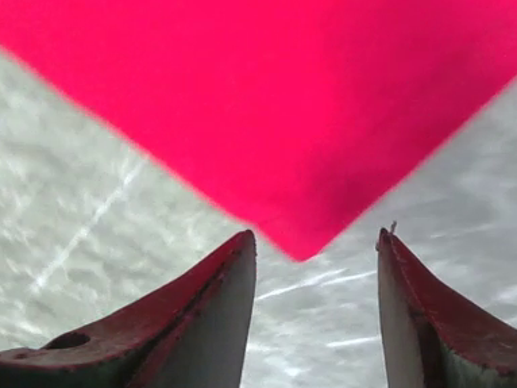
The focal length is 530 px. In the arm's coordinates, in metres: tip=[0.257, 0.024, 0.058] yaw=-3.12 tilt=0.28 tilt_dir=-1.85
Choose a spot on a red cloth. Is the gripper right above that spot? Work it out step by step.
Red cloth: at (288, 25)
Spot straight below the gripper: (308, 153)
Error right in the picture ~ -0.005 m
Error up in the picture ~ 0.046 m
Picture right, in the arm's axes = (cos(yaw), sin(yaw)) = (cos(-3.12), sin(-3.12)) = (-1.000, -0.022)
Picture up, in the arm's axes = (-sin(yaw), cos(yaw)) = (0.022, -1.000)
Move = error right * picture right + error up * picture up = -0.005 * (-1.000, -0.022) + 0.046 * (0.022, -1.000) = (0.006, -0.046) m
Target = tip + move = (0.257, 0.024) + (0.006, -0.046) = (0.263, -0.022) m
Distance to move = sqrt(0.006**2 + (-0.046)**2) = 0.046 m
Lined up (within 0.02 m)? 0.046 >= 0.02, so no
